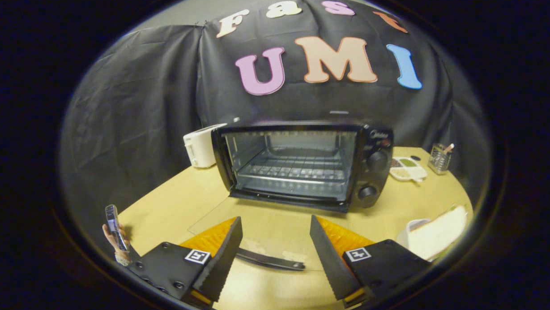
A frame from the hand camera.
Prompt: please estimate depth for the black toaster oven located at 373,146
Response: 0.188 meters

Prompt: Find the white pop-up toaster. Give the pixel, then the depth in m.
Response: 201,148, 0.537 meters

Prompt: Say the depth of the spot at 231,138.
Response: 0.311 meters

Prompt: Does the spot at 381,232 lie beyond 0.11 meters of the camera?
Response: Yes

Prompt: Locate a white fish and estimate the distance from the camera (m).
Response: Not in frame

